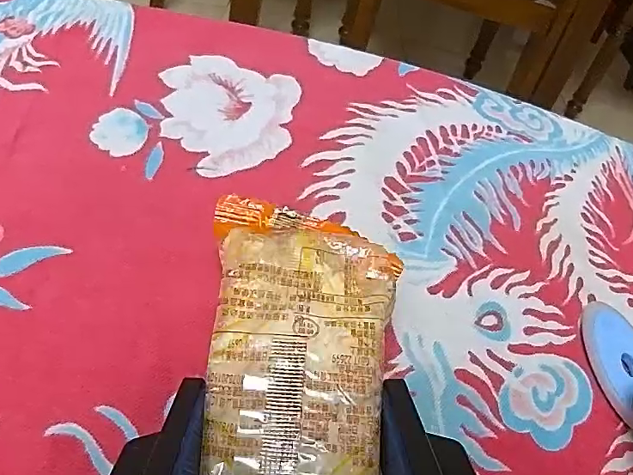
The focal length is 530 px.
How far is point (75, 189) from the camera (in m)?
0.167
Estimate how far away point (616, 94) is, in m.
1.483
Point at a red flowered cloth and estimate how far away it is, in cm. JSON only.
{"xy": [68, 220], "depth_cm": 15.9}
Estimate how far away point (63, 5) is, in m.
0.236
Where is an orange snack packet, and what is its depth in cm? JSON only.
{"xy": [301, 398], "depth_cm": 10.9}
